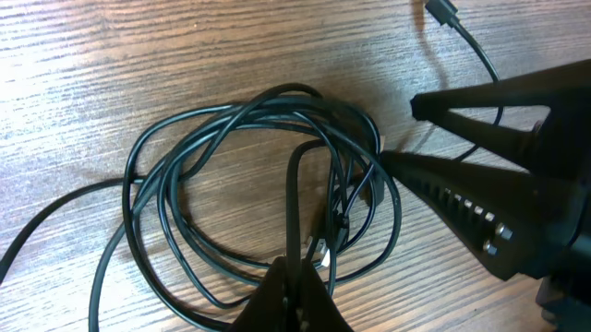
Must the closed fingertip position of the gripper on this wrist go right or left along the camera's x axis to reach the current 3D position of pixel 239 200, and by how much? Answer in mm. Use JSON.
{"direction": "left", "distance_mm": 32}

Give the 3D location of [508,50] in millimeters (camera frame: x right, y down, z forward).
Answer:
(148, -81, 206)

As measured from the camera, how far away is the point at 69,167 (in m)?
0.14

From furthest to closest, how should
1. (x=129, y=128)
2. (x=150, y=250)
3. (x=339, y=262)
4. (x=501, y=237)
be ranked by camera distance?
(x=339, y=262) → (x=150, y=250) → (x=129, y=128) → (x=501, y=237)

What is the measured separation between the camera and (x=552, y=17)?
210mm

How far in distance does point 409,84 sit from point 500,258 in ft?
0.36

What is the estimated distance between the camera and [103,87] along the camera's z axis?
0.451ft

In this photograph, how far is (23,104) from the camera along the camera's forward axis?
130 millimetres

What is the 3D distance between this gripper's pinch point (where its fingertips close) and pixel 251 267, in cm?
10.5

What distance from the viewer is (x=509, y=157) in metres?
0.16

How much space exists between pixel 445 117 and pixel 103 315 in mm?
224

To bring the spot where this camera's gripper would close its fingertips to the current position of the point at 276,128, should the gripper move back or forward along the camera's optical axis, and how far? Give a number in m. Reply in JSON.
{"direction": "forward", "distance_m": 0.070}

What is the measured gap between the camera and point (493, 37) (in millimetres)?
199

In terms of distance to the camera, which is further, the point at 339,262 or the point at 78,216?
the point at 339,262

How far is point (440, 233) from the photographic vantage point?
23.8cm

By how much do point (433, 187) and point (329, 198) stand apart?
6.0 centimetres

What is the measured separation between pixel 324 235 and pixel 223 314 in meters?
0.08

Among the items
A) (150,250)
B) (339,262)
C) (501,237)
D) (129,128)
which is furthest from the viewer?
(339,262)

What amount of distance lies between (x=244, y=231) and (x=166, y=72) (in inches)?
3.86

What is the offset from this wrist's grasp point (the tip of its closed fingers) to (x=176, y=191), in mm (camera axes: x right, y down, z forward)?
(-61, -21, 61)

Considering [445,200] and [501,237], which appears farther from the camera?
[445,200]

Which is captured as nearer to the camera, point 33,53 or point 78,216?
point 33,53

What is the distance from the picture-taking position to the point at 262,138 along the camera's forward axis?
16.9cm

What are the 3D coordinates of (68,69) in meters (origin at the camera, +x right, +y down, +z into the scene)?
(-0.101, -0.043, 0.131)

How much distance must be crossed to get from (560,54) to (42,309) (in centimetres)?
37.7

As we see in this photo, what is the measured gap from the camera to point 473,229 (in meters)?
0.14

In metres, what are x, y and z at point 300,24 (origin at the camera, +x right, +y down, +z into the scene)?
(0.002, -0.075, 0.157)
